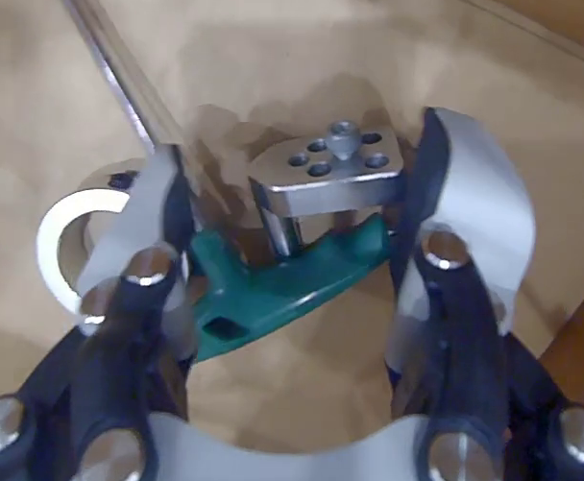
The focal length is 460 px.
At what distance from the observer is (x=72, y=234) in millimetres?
152

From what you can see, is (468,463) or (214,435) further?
(214,435)

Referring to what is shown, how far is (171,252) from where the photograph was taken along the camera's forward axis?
9.2 centimetres

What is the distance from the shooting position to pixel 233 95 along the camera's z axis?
133mm

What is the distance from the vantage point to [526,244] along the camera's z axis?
0.09 m

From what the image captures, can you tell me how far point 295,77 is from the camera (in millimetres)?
129

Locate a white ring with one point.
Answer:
(55, 237)

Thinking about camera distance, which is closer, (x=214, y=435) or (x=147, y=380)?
(x=147, y=380)

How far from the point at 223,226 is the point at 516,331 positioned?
106 mm

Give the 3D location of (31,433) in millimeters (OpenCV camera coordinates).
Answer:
(-39, 29, 74)

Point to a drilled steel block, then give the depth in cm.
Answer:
(329, 164), 11.4 cm

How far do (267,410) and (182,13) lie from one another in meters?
0.14

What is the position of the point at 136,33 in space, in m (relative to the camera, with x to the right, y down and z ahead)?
(-0.047, -0.060, 0.127)

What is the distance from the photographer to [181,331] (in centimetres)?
9.1

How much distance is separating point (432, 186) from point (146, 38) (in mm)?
94

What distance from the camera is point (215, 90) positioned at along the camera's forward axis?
133 mm

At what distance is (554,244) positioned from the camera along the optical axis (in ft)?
0.48

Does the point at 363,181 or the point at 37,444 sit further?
the point at 363,181

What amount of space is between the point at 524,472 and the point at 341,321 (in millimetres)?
93
